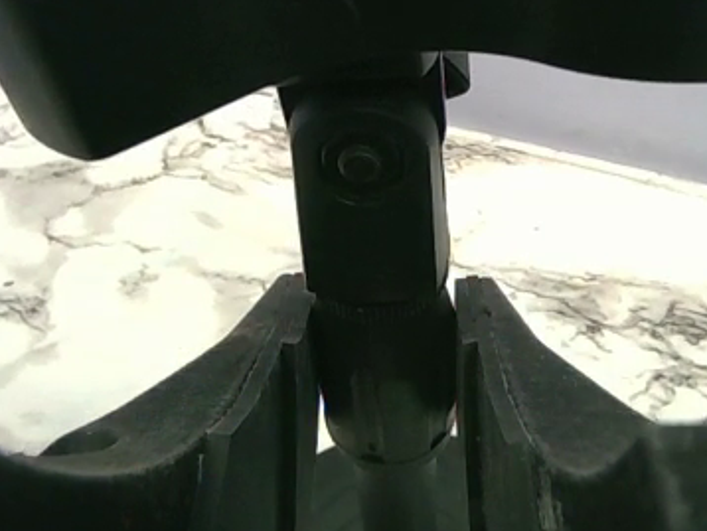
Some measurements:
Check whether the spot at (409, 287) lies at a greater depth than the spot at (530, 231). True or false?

false

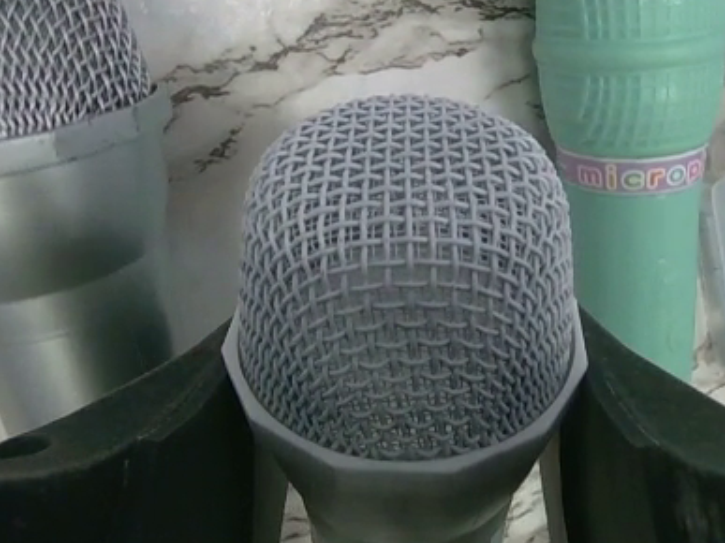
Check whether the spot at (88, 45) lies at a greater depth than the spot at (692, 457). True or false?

true

